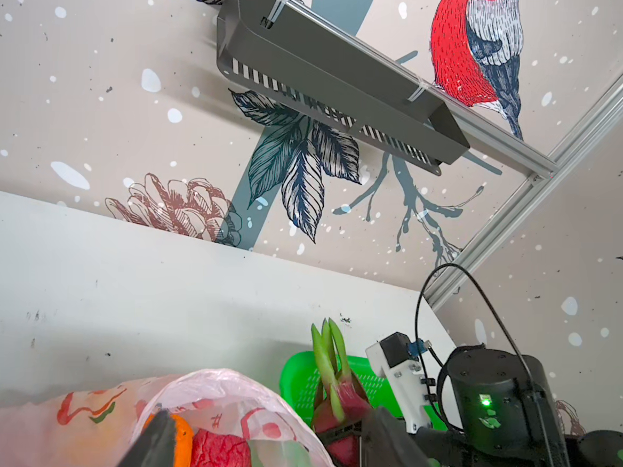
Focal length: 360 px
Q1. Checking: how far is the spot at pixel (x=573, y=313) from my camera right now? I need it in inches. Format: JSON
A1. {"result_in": 31.9}

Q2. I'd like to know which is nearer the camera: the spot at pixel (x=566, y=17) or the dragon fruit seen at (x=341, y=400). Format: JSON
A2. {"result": "dragon fruit seen at (x=341, y=400)"}

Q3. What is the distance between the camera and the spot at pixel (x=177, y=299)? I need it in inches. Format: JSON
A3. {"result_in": 22.0}

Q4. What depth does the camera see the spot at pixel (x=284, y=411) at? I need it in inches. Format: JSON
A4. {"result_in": 11.1}

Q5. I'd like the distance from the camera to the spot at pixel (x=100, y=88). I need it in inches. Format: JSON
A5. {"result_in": 19.7}

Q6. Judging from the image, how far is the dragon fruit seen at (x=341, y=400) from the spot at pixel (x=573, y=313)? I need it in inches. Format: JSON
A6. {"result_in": 24.7}

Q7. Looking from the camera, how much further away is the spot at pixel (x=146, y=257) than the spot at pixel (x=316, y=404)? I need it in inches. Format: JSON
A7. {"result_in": 4.8}

